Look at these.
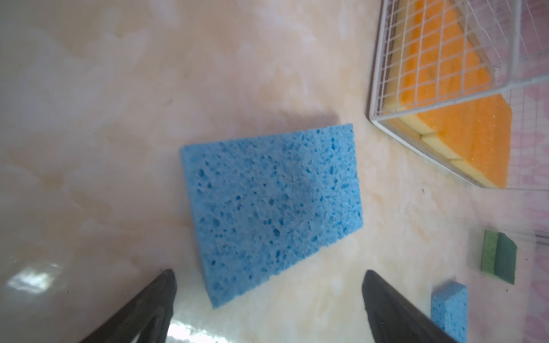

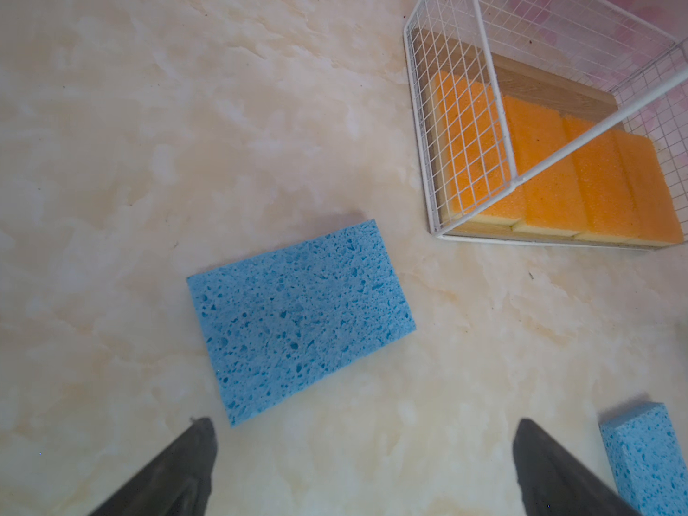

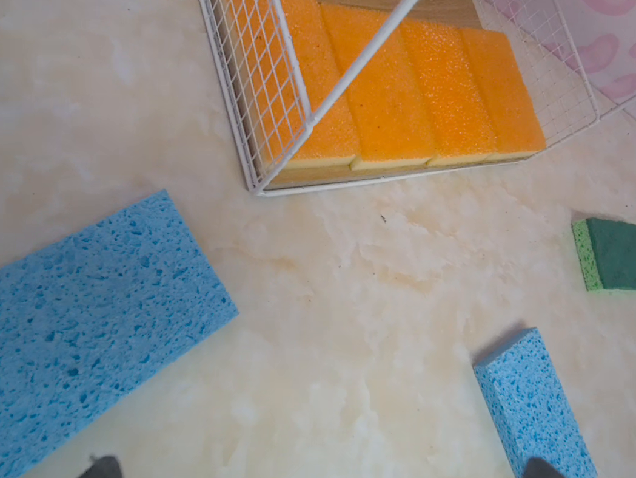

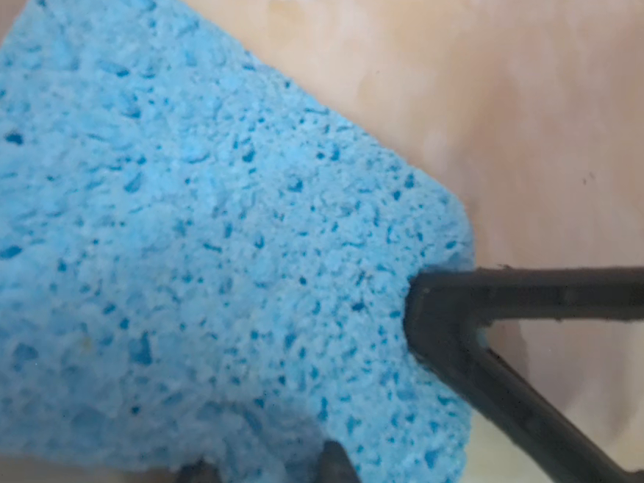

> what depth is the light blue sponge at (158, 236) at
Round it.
3 inches
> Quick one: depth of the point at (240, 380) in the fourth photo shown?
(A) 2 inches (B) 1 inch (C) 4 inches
C
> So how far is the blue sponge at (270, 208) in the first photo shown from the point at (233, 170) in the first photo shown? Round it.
1 inch
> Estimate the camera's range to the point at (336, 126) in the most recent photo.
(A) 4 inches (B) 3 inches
A
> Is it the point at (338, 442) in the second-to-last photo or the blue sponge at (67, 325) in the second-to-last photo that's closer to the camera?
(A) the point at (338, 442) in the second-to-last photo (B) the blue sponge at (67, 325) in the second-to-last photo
B
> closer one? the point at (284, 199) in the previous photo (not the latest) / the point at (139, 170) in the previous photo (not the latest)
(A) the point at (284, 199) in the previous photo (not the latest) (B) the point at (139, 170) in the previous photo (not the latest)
B
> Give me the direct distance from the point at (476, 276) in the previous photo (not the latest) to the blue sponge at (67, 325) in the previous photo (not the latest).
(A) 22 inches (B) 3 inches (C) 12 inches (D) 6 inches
C
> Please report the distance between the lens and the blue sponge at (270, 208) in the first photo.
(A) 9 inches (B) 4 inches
B
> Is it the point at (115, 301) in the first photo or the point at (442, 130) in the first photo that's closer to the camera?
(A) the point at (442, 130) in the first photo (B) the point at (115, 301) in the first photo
B
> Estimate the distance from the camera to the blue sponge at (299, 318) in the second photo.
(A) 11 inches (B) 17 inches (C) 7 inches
C
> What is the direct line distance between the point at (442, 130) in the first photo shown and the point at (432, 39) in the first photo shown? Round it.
3 inches
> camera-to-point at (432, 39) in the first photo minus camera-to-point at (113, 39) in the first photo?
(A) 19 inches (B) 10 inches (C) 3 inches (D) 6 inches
C
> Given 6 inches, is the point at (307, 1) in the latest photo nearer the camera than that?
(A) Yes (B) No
A
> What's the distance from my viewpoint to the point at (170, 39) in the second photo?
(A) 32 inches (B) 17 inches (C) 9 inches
C
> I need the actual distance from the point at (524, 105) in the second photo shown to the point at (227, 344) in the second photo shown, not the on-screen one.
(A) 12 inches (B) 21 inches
A
